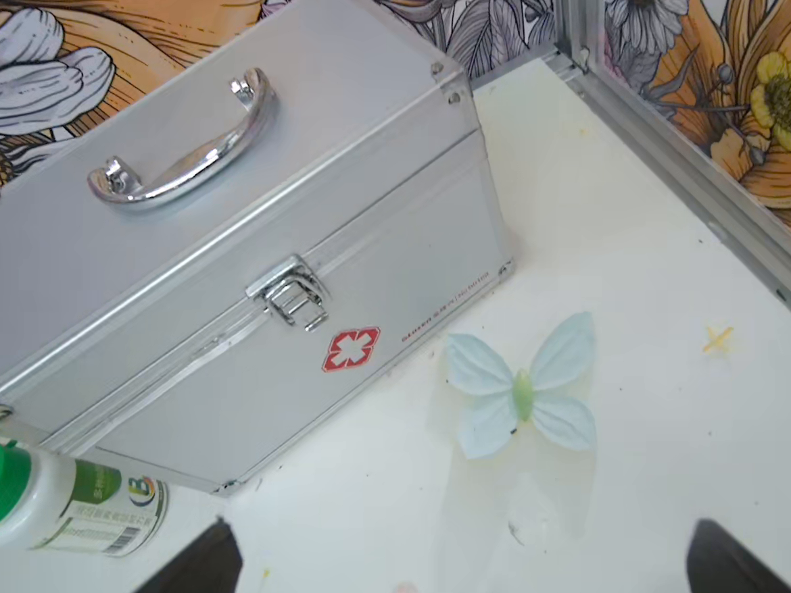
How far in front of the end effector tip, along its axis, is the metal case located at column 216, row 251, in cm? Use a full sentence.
In the gripper's forward direction, the gap from the tips to the metal case located at column 216, row 251 measures 12 cm.
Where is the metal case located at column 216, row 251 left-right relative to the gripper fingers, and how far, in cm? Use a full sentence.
For the fingers to line up with the metal case located at column 216, row 251, the hand should shift 11 cm left.
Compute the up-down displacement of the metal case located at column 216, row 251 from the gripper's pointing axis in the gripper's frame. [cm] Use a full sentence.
The tool-frame vertical offset from the gripper line to the metal case located at column 216, row 251 comes out to 1 cm up.
